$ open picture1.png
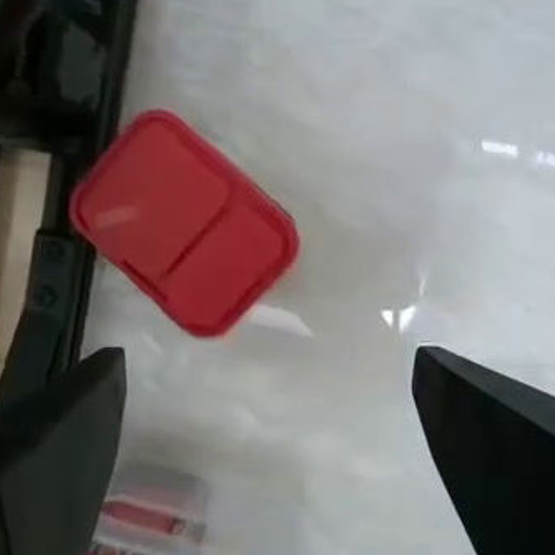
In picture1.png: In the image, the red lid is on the left.
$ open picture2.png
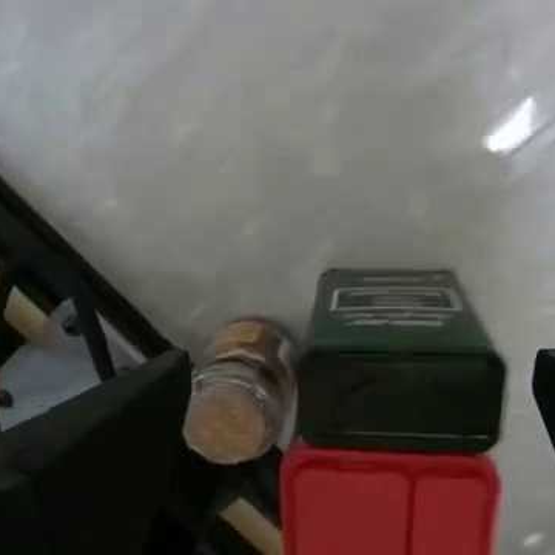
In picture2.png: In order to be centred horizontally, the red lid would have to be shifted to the left.
